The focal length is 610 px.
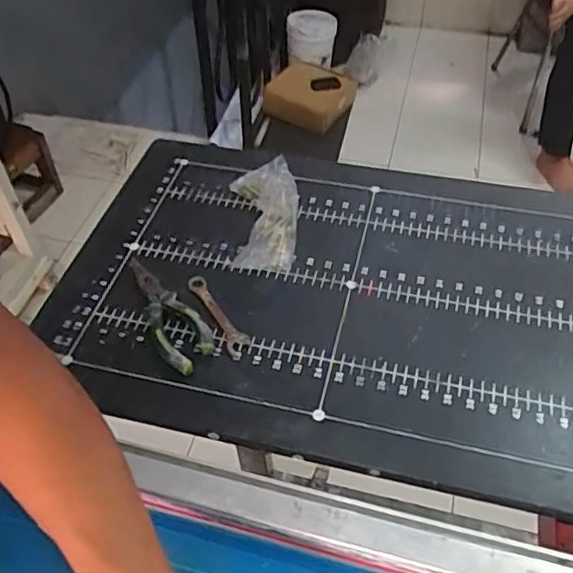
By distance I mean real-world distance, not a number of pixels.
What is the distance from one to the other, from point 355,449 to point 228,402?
0.123 metres

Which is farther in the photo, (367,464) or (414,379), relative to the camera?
(414,379)

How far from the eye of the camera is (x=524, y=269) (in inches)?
26.04

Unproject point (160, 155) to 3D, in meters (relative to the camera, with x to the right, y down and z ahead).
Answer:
(-0.170, -0.176, 0.819)

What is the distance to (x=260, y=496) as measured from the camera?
1.542ft

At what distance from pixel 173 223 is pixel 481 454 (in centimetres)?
43.0

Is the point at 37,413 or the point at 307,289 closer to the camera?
the point at 37,413

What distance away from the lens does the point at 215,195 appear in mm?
767

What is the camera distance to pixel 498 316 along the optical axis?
62.3cm

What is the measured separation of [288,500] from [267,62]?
2562 mm

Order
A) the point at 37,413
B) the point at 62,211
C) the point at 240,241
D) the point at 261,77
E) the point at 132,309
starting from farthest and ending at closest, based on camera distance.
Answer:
the point at 261,77 > the point at 62,211 > the point at 240,241 > the point at 132,309 > the point at 37,413

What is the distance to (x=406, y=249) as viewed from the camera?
686 millimetres

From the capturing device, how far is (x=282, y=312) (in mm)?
632

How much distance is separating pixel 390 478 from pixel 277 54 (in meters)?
2.519

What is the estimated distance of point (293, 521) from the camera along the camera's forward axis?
1.507ft

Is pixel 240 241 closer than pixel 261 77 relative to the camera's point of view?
Yes

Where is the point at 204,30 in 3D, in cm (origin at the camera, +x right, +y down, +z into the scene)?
(-31.8, -98.8, 235.1)

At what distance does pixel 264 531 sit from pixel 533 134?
233.6 centimetres

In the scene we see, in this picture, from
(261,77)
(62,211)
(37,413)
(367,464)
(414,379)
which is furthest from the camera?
(261,77)

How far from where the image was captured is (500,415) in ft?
1.795

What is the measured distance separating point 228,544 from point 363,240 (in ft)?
1.193

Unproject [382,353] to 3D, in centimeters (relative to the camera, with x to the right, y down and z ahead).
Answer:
(9.3, 6.5, 58.9)

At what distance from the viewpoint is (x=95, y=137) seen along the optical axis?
259.8cm
